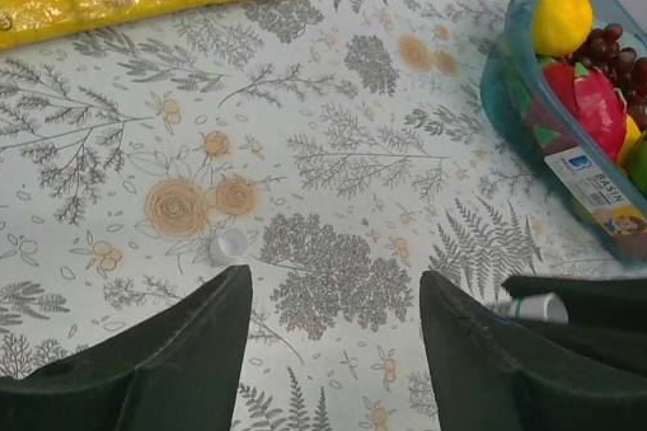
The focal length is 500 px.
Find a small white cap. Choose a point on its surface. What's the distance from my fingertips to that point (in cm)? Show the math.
Where the fingertips would meet: pixel (333, 280), depth ~ 14.9 cm
Small white cap: pixel (228, 247), depth ~ 31.5 cm
Forward = object depth - fingertip depth = 31.5 - 14.9 = 16.6 cm
Right of the fingertips ~ -6.8 cm
Down from the fingertips ~ 0.0 cm
Straight-line distance = sqrt(forward**2 + right**2 + down**2) = sqrt(16.6**2 + (-6.8)**2 + 0.0**2) = 17.9 cm
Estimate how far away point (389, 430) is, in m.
0.35
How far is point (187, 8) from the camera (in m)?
0.35
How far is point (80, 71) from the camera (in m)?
0.31
